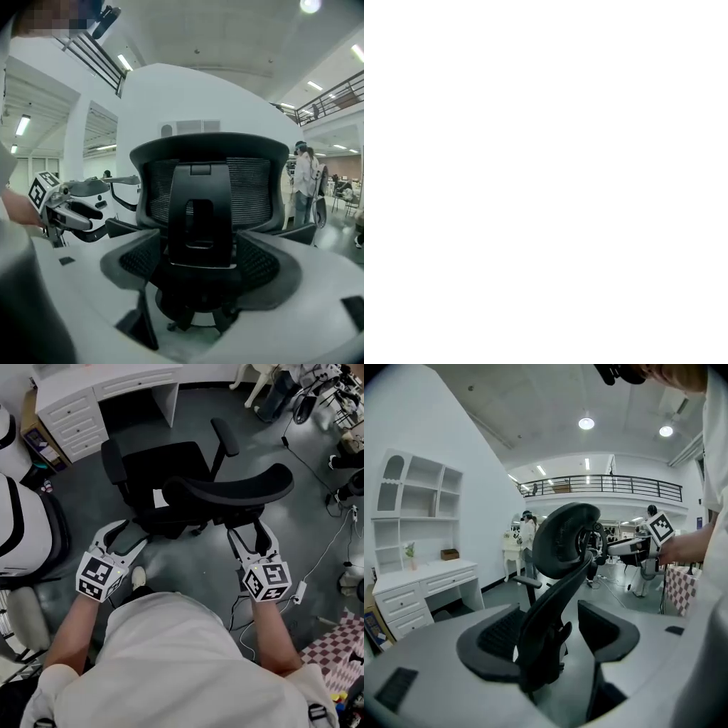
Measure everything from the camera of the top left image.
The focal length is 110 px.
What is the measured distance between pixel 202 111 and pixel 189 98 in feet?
1.167

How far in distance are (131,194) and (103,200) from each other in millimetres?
561

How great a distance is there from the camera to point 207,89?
150.7 centimetres

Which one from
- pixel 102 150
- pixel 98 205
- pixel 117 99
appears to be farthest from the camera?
pixel 102 150

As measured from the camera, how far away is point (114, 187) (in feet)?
4.597

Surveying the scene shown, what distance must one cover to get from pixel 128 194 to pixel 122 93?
2346 mm

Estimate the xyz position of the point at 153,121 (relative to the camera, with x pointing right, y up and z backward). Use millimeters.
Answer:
(-536, 1063, -1755)

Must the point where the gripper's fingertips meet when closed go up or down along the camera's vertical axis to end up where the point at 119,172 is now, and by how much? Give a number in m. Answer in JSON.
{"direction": "up", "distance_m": 0.220}

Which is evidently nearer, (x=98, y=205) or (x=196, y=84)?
(x=98, y=205)

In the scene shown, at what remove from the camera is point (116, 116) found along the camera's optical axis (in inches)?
75.18

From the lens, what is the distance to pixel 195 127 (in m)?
1.617

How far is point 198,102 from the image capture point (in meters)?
1.547

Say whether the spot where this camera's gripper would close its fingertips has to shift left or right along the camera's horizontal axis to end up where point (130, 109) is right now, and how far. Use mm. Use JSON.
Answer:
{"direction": "left", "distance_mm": 1123}

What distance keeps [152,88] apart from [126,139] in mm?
1129

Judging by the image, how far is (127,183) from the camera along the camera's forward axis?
58.66 inches

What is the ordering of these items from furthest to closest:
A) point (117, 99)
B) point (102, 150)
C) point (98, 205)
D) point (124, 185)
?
point (102, 150) → point (117, 99) → point (124, 185) → point (98, 205)

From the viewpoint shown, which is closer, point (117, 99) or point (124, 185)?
point (124, 185)

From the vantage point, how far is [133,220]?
143.5 cm

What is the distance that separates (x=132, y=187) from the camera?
153.5cm

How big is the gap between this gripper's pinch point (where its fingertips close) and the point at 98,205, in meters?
1.101

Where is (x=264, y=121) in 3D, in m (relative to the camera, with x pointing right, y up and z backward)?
(1.480, 1.118, -1.455)

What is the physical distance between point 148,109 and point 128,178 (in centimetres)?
133.0

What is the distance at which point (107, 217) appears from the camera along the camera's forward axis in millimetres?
966

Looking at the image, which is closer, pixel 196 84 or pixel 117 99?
pixel 196 84

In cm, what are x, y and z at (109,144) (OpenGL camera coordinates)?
(-266.7, 132.7, -349.2)

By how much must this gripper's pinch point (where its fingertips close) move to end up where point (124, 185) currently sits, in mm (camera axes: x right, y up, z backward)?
(-816, 3, -1339)

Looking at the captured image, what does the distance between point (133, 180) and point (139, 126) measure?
103.3 centimetres
